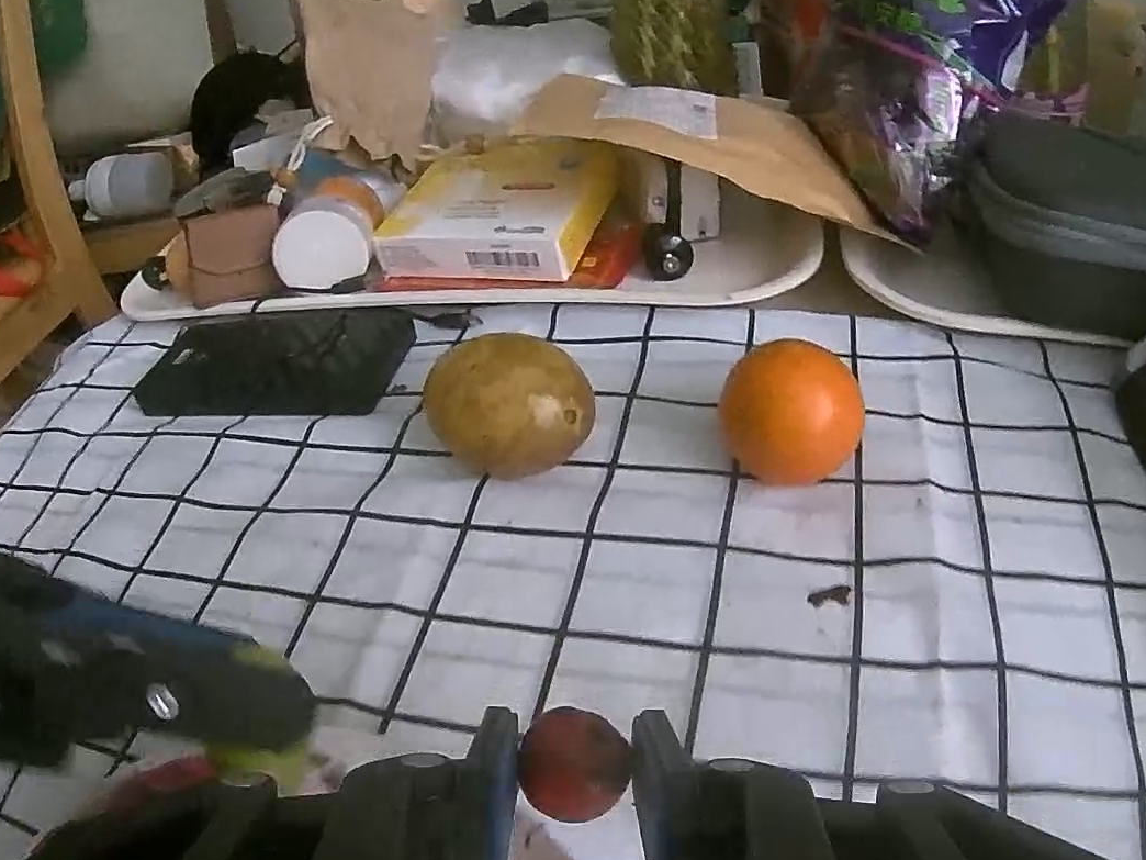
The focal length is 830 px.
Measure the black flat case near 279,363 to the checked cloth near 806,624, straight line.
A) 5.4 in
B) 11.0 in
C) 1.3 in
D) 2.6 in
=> B
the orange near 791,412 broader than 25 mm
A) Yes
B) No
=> A
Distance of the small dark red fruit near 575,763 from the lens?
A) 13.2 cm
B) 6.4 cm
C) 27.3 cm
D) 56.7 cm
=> A
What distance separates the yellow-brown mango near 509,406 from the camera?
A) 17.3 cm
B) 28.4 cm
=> B
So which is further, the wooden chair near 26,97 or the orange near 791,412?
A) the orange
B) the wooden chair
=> B
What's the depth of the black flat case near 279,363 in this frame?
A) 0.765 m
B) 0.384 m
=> B
